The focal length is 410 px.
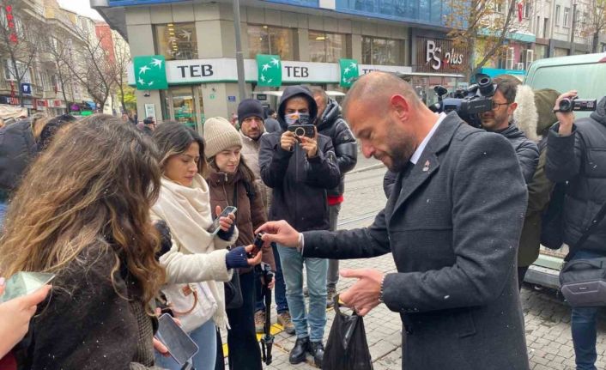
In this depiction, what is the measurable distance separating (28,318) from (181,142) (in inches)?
63.1

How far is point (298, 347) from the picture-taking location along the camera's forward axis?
3432 millimetres

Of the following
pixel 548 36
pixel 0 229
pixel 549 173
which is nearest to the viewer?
pixel 0 229

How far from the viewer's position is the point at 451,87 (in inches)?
936

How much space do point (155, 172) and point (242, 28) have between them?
17.7 m

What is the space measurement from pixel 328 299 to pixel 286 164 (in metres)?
1.85

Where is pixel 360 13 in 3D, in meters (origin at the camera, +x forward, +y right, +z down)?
(20.19, 2.81, -8.44)

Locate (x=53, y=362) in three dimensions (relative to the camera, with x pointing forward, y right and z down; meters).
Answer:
(1.03, -0.63, 0.45)

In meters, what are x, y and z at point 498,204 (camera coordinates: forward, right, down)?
(1.35, 0.64, 0.06)

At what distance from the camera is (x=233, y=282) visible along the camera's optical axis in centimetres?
274

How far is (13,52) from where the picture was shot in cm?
1786

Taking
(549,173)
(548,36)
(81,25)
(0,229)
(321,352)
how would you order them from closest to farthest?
(0,229), (549,173), (321,352), (548,36), (81,25)

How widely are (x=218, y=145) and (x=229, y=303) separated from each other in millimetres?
1138

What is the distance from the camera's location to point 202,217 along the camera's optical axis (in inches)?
96.7

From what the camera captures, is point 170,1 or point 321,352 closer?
point 321,352

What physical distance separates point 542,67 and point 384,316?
376 cm

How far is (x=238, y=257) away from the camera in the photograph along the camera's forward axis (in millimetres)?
2162

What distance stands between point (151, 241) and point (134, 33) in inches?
722

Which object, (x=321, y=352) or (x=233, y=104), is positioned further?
(x=233, y=104)

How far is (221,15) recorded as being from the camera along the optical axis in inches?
664

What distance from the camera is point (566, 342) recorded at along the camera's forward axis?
139 inches

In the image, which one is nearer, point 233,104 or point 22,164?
point 22,164

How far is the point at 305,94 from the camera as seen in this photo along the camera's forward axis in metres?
3.51
